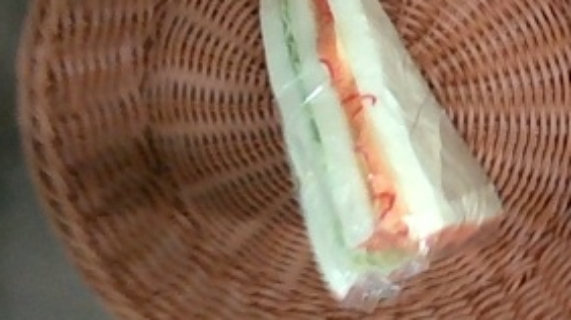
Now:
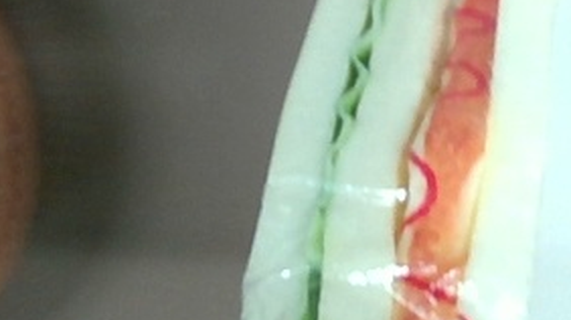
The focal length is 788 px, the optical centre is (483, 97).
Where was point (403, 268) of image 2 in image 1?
moved
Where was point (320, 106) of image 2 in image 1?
moved
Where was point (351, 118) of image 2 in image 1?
moved
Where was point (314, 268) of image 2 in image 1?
moved
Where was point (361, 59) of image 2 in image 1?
moved
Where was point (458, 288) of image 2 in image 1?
moved
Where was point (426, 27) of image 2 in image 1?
moved
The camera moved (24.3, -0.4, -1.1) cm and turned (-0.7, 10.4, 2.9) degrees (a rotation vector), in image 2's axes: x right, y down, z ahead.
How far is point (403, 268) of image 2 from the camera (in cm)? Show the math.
Same point in image 1: it moved, so can't triangulate
Estimated depth ≈ 11.7 cm
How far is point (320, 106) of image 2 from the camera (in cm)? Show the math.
Same point in image 1: it moved, so can't triangulate
Estimated depth ≈ 13.4 cm
